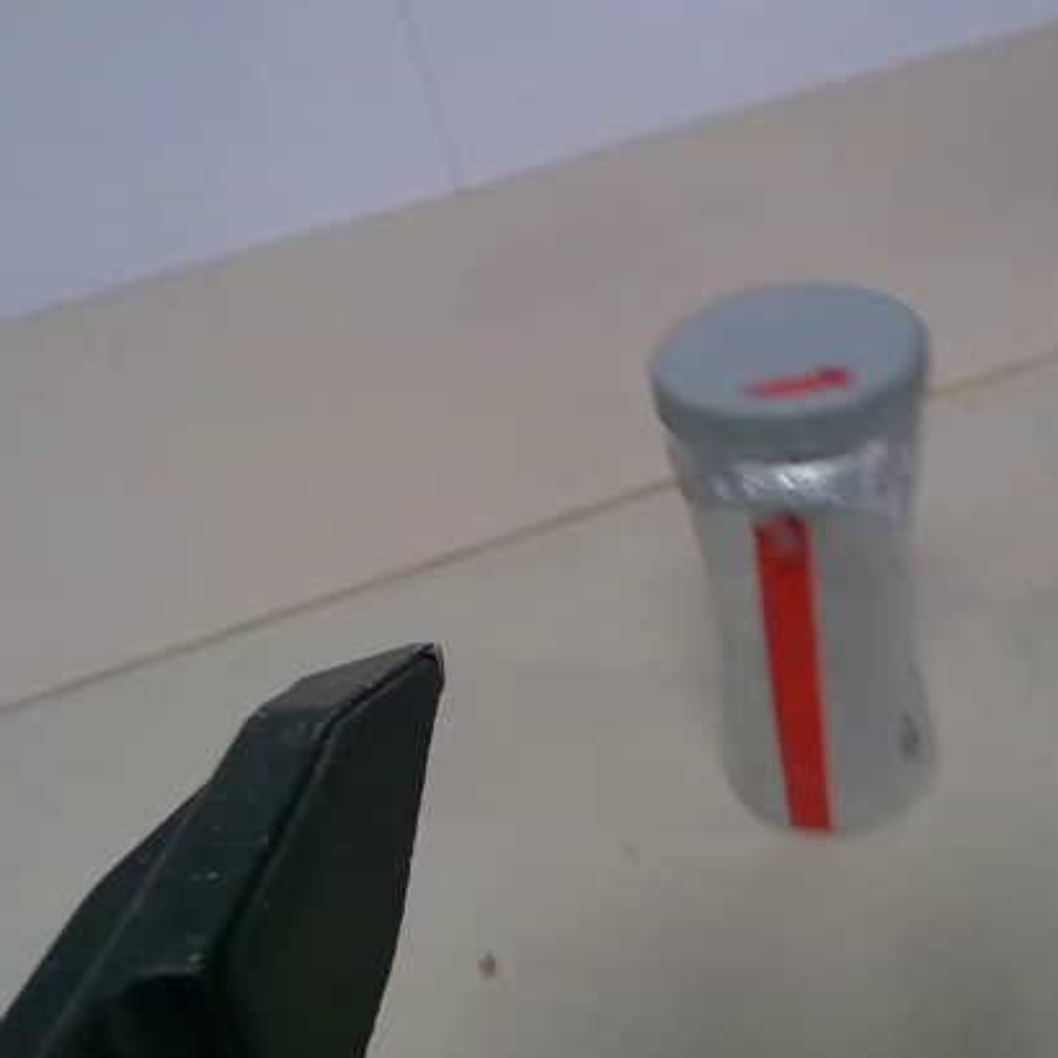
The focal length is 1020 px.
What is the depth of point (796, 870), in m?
0.21
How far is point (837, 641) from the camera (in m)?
0.18
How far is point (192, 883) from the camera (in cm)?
6.3
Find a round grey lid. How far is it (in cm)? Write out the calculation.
Pixel: (788, 367)
Edges: (651, 380), (924, 361)
Span in the image = sqrt((924 - 651)^2 + (380 - 361)^2) = 274 px
Physical span: about 4.4 cm
Depth = focal length * physical span / span in the image = 1020 * 4.4 / 274 = 16.4 cm
